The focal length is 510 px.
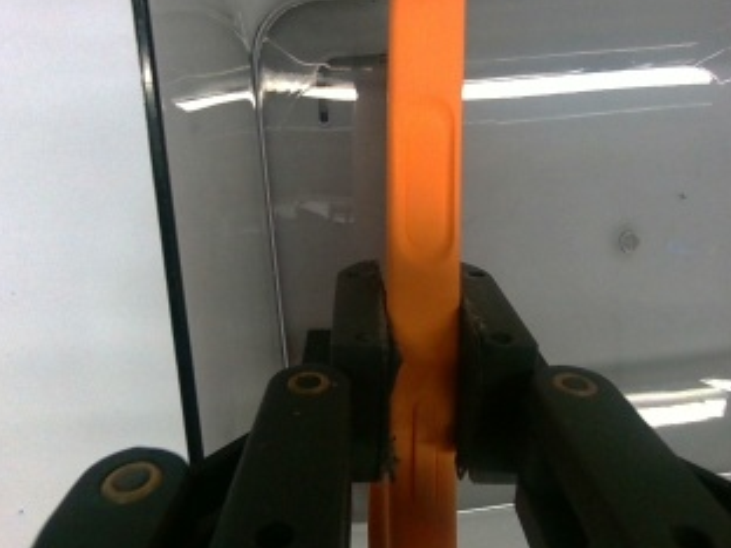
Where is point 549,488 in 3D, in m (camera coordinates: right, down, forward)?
(0.025, 0.029, 0.069)

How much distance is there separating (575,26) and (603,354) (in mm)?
105

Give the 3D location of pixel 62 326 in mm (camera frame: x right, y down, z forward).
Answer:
(-93, 16, 155)

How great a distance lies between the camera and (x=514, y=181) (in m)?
0.16

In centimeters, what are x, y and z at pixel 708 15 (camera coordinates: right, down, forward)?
(11.0, -8.3, 16.1)

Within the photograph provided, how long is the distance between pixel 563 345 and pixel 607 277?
2.6 cm

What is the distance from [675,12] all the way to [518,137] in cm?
6.5

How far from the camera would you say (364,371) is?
7.7 centimetres

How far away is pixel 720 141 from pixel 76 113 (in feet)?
0.67

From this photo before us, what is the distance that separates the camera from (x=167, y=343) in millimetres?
157

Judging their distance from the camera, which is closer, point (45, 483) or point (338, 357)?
point (338, 357)

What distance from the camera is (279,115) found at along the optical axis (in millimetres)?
154

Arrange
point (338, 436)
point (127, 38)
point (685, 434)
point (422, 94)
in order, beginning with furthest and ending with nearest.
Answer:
point (685, 434)
point (127, 38)
point (422, 94)
point (338, 436)

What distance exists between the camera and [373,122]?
156 millimetres

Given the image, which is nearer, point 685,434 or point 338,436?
point 338,436

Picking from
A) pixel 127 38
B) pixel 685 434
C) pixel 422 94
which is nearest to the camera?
pixel 422 94

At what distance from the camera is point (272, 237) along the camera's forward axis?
6.17 inches

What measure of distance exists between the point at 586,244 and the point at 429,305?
9.9 cm

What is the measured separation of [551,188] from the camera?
161mm

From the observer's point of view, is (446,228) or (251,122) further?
(251,122)

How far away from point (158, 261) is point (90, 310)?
0.03 metres

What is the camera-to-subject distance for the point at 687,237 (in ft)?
0.54

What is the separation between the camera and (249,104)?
0.503 feet
